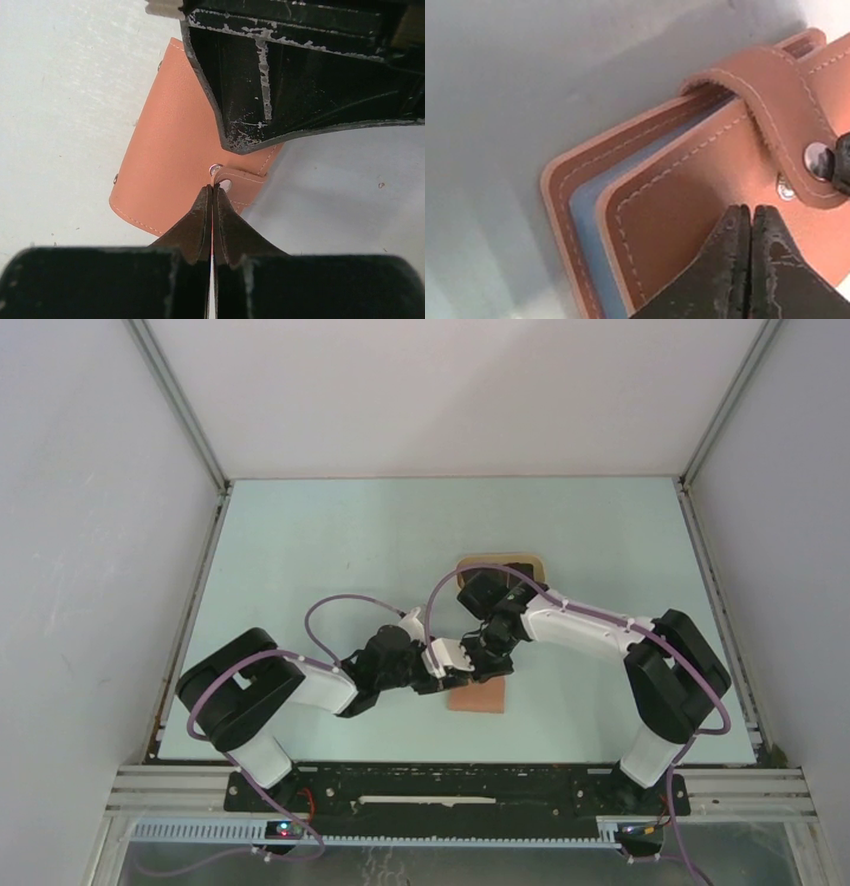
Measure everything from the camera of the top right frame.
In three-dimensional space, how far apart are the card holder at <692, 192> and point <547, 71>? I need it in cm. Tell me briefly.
Straight-line distance, the card holder at <692, 192> to point <547, 71>: 3.9 cm.

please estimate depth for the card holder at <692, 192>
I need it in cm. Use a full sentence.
The card holder at <692, 192> has a depth from the camera of 14.0 cm.

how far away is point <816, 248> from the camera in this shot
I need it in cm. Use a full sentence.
Point <816, 248> has a depth from the camera of 16.9 cm.

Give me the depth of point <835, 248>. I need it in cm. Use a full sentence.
Seen from the camera, point <835, 248> lies at a depth of 17.5 cm.

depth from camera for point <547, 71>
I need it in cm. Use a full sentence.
The distance from the camera to point <547, 71> is 14.4 cm.

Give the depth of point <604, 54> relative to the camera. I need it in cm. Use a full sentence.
Measured from the camera, point <604, 54> is 15.3 cm away.

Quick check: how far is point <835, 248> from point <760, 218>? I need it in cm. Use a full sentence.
As the crow flies, point <835, 248> to point <760, 218> is 5.4 cm.

